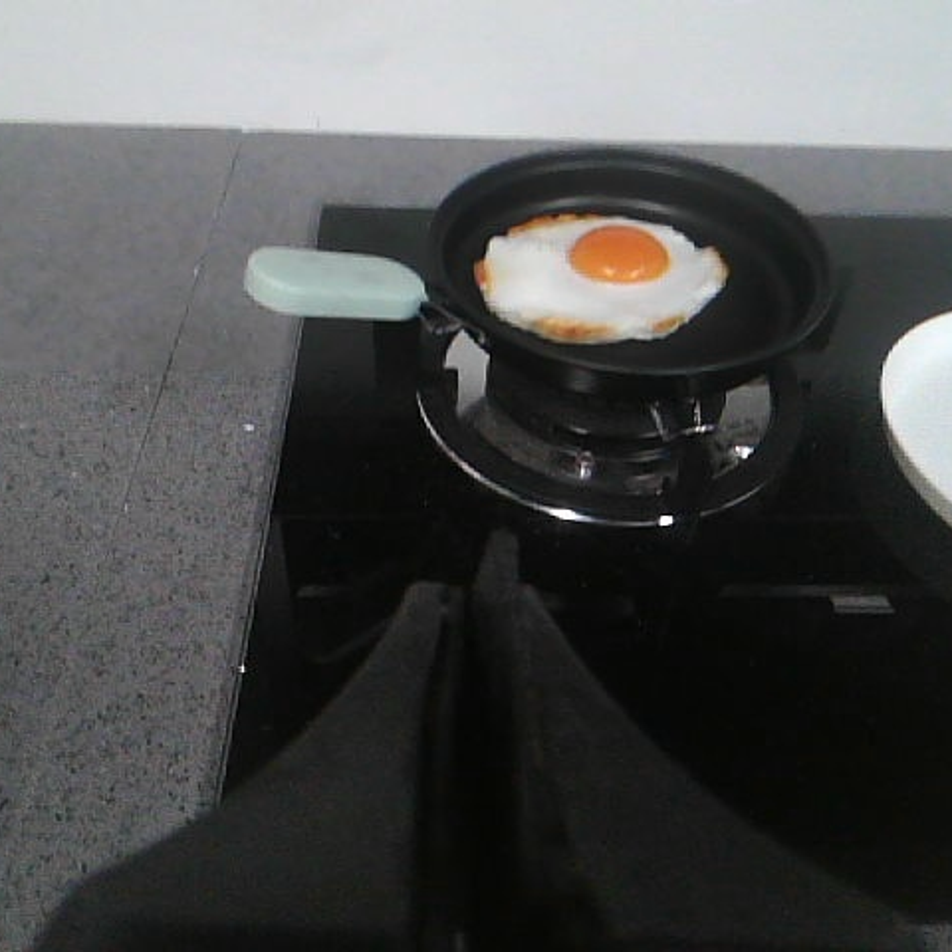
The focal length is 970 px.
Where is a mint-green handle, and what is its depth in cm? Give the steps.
Position in the image: (302, 282)
Edge pixels: (245, 277), (424, 293)
Size in the image = √((424 - 245)² + (293 - 277)²) = 180 px
Physical size ≈ 6.4 cm
Depth = focal length × physical size / size in the image = 970 × 6.4 / 180 = 34.5 cm
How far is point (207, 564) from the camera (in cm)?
38.3
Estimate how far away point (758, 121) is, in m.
0.668
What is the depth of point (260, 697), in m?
0.338
